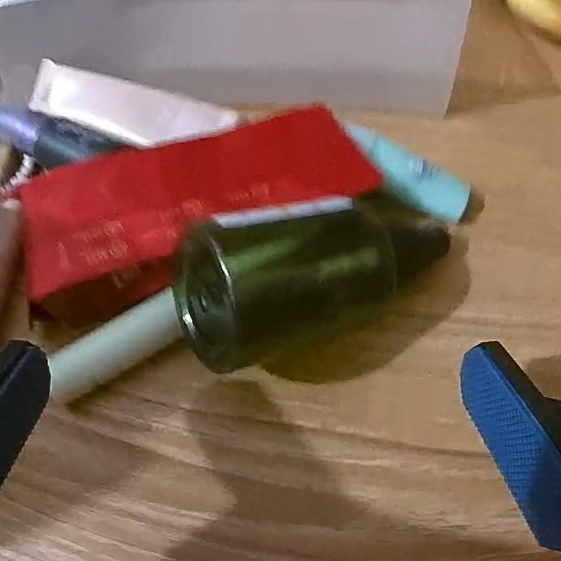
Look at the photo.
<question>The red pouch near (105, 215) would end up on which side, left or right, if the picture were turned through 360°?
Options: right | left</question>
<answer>left</answer>
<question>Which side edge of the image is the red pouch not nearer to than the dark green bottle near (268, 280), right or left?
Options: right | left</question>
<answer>right</answer>
